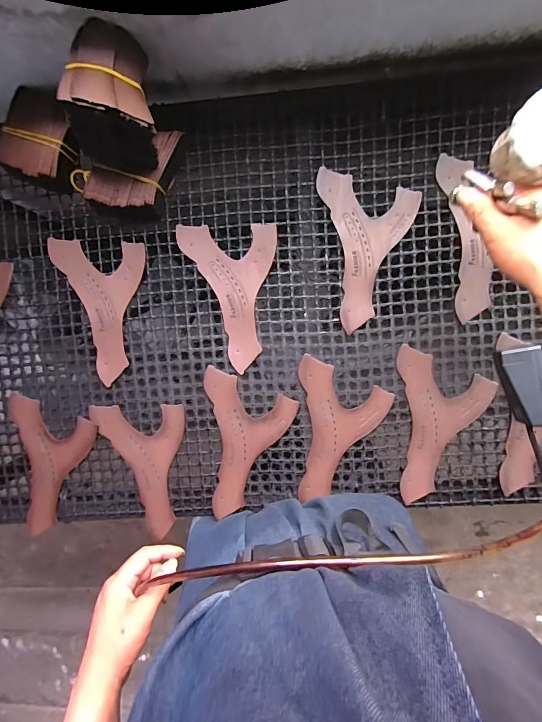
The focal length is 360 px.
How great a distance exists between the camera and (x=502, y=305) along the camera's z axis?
0.499 meters

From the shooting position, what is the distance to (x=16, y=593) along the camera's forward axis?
137.7cm

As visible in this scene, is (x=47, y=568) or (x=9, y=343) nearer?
(x=9, y=343)

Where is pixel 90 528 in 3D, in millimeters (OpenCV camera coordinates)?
(-685, 635, 1363)

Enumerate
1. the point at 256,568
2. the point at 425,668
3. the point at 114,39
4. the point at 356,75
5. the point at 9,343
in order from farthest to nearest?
the point at 9,343, the point at 356,75, the point at 114,39, the point at 256,568, the point at 425,668

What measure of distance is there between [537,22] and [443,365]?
41.4 centimetres

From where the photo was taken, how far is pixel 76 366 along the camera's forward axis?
54.6 cm

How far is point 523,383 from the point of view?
30.7 cm

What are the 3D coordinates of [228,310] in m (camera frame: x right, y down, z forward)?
(-0.061, -0.073, 0.519)

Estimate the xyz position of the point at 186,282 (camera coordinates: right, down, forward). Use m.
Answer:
(-0.124, -0.115, 0.526)

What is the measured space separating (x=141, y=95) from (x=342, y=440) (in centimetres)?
49.5

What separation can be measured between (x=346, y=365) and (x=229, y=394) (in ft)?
0.576

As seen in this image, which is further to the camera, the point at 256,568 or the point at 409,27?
the point at 409,27

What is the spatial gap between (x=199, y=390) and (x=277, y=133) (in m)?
0.377

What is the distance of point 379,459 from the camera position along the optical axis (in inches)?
20.85

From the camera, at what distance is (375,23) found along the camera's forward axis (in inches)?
16.17

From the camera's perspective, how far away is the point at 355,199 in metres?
0.493

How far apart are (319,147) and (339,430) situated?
15.54 inches

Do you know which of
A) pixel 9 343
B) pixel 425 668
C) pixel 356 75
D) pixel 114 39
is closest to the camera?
pixel 425 668

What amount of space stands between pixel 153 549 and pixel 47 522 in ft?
0.814

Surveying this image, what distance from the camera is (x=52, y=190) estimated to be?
0.519 metres

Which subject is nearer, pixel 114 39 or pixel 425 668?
pixel 425 668

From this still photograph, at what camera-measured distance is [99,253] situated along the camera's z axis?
52.7 cm
